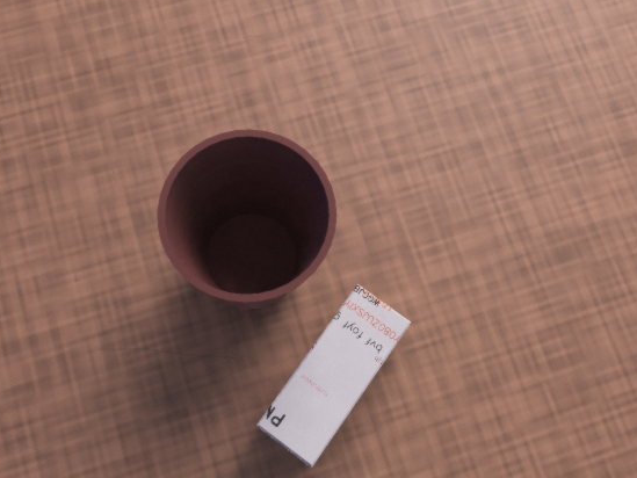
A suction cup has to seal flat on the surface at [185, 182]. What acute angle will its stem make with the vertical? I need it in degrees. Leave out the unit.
82
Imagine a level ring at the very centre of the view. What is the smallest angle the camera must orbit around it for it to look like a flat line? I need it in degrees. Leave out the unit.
76
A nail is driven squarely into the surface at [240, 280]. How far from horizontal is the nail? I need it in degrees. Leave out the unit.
90
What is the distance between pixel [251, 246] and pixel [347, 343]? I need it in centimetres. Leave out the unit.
7.3
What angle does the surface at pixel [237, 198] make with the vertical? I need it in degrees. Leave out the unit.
8
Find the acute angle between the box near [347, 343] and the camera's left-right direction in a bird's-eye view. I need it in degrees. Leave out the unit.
54
